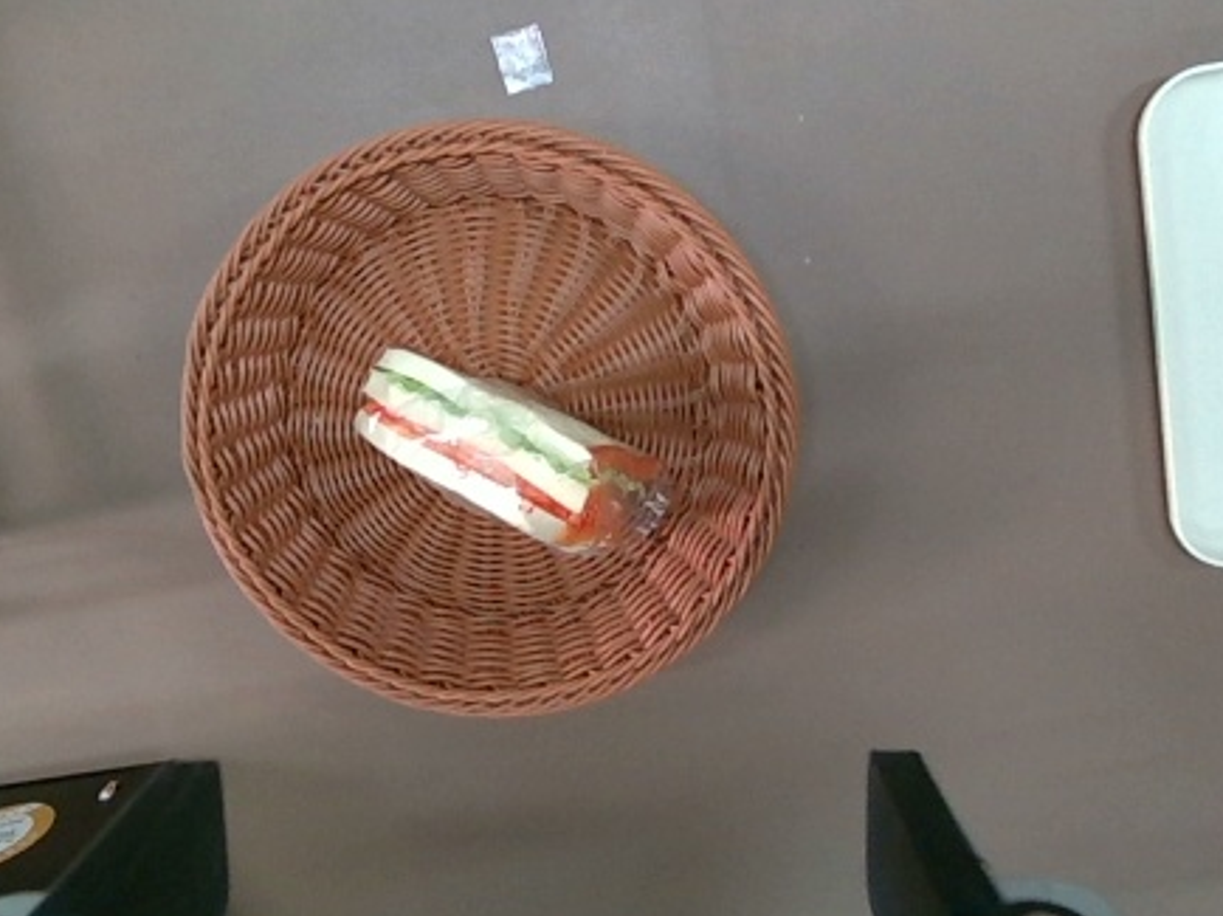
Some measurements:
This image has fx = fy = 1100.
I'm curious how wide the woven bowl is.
29.7 cm
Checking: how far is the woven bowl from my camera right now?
55.8 cm
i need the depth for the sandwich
48.3 cm
